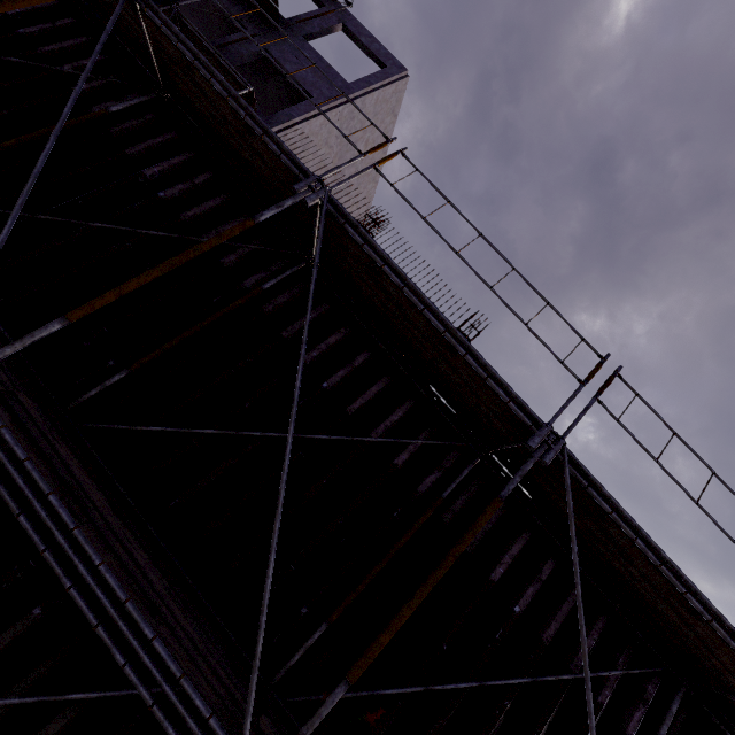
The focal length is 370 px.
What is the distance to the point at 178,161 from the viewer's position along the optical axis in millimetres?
6059

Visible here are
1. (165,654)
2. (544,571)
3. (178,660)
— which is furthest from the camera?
(544,571)

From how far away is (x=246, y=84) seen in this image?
1148 cm

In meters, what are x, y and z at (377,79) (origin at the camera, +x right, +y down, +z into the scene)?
(0.40, -11.82, 15.10)

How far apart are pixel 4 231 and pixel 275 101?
676 inches

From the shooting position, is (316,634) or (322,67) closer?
(316,634)

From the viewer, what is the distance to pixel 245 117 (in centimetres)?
458

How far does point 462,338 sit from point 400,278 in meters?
1.06

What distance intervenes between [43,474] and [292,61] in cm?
1716

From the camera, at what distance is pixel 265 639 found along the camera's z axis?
169 inches

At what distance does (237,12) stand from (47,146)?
1617 centimetres

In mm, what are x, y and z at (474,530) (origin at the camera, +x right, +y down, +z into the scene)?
(1031, 1560, 3527)

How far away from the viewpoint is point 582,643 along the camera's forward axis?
11.1 feet

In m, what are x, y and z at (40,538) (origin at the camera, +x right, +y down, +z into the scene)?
(-2.53, 1.32, 2.85)

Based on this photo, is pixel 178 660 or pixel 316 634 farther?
pixel 316 634

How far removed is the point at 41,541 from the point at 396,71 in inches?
753

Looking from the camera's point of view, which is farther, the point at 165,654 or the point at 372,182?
the point at 372,182

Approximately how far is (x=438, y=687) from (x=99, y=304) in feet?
18.6

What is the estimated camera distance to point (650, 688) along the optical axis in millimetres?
4961

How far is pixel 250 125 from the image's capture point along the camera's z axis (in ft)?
15.0

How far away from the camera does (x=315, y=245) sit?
5562 mm

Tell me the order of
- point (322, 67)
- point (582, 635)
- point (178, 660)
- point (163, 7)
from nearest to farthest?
point (178, 660), point (582, 635), point (163, 7), point (322, 67)

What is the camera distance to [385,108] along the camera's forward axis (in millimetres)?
16406
